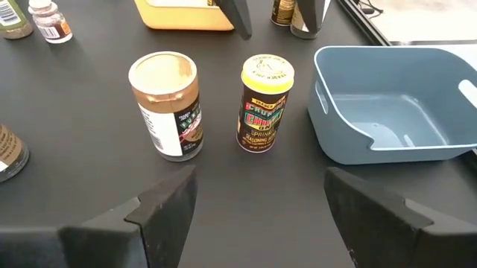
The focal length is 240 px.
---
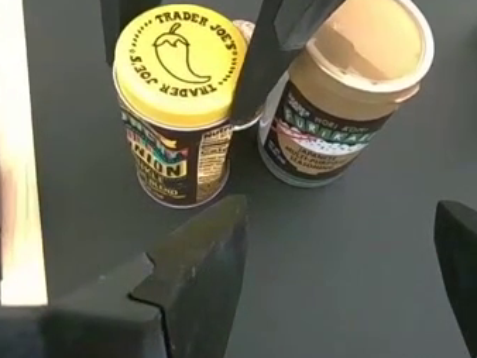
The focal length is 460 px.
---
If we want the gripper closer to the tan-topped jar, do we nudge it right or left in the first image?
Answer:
left
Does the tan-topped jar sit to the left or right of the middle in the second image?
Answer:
right
